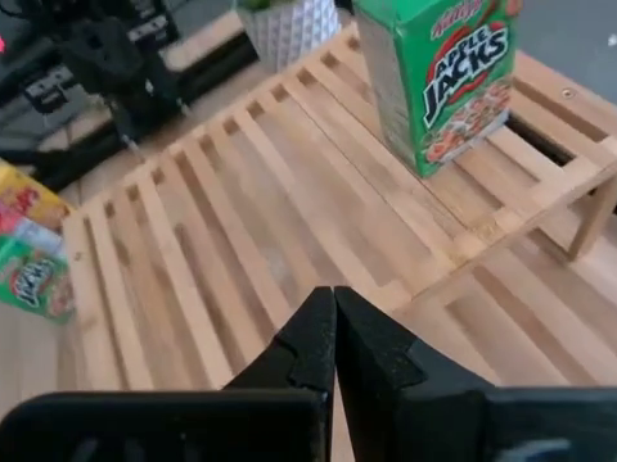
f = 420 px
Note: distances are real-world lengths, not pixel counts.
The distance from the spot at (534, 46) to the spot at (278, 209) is 176.8 centimeters.
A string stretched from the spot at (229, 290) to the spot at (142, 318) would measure 7.5 centimeters.
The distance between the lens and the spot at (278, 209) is 31.8 centimeters.
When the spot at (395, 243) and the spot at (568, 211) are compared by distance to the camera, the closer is the spot at (395, 243).
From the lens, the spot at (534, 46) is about 165.4 centimeters away.
